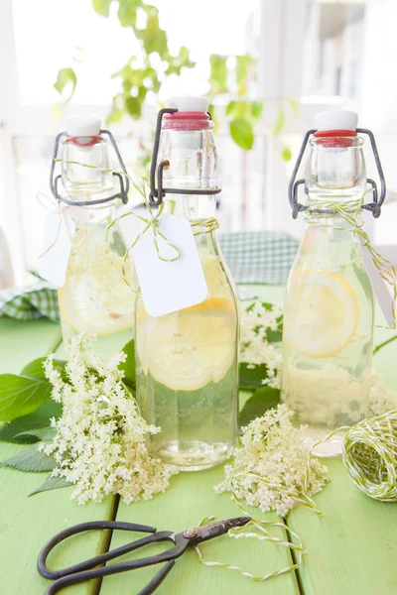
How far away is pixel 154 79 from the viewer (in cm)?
164

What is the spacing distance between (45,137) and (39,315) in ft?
5.76

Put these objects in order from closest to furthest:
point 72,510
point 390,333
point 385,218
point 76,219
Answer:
point 72,510 → point 76,219 → point 390,333 → point 385,218

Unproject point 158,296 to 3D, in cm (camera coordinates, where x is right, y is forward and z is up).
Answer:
(-3, 45, 0)

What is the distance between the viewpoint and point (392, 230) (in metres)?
2.23

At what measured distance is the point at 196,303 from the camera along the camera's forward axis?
439 millimetres

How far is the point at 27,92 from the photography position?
2430 mm

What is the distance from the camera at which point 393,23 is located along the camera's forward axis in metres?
2.40

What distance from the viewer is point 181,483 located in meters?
0.48

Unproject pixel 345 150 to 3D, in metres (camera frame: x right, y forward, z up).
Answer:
(0.12, 0.47, 0.12)

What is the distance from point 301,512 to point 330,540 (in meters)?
0.04

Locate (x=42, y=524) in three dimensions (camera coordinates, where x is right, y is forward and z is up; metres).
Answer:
(-0.12, 0.43, -0.17)

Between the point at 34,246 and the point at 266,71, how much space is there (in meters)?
1.33

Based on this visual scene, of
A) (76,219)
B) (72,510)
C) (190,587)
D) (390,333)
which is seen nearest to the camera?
(190,587)

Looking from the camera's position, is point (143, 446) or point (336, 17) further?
point (336, 17)

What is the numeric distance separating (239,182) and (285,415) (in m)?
2.33

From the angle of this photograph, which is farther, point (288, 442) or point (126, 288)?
point (126, 288)

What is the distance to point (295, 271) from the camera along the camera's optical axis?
526 mm

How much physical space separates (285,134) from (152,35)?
113cm

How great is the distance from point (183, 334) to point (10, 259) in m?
1.03

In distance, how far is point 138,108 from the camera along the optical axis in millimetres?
1723

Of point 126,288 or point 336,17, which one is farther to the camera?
point 336,17

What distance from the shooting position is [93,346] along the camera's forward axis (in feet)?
2.10
